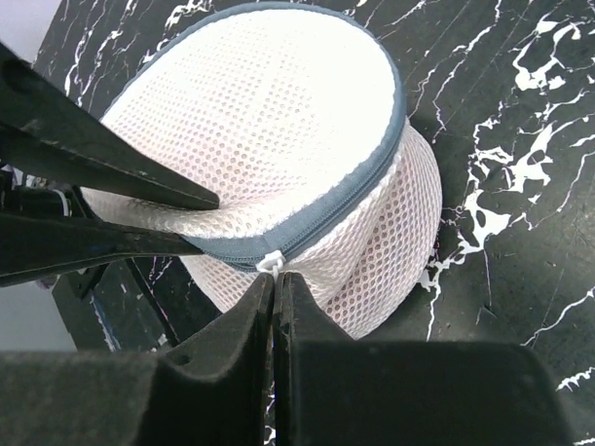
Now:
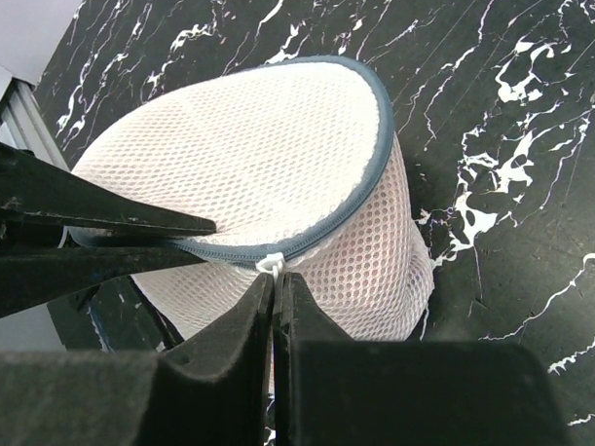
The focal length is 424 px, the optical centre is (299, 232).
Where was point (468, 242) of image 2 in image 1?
[478, 245]
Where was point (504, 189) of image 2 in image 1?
[519, 188]
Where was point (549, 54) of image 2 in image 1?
[575, 35]
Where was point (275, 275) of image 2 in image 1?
moved
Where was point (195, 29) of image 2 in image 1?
[190, 4]
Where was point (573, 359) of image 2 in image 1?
[587, 375]
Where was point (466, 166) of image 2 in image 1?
[478, 161]
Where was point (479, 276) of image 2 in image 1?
[489, 281]
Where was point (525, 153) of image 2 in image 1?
[543, 148]
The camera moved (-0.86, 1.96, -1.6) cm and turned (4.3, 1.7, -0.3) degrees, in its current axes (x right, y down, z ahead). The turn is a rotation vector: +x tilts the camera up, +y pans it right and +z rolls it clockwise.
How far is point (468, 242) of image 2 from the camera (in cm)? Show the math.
In image 1: (478, 245)
Lens distortion: small
Without the rotation = (478, 245) rotated by (-4.3, -1.7, 0.3) degrees = (464, 278)
Parallax in y = 278 - 242 = 36 px
Pixels from centre = 278 - 232 = 46 px
Depth = (focal length * move down - pixels from centre * move ahead) / parallax = (424 * 1.96 - 46 * (-1.6)) / 36 = (831.04 - (-73.6)) / 36 = 904.64 / 36 = 25.1 cm
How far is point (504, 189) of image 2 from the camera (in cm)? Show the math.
In image 1: (519, 188)
Lens distortion: small
Without the rotation = (519, 188) rotated by (-4.3, -1.7, 0.3) degrees = (502, 221)
Parallax in y = 221 - 189 = 32 px
Pixels from centre = 221 - 232 = -11 px
Depth = (focal length * move down - pixels from centre * move ahead) / parallax = (424 * 1.96 - (-11) * (-1.6)) / 32 = (831.04 - 17.6) / 32 = 813.44 / 32 = 25.4 cm
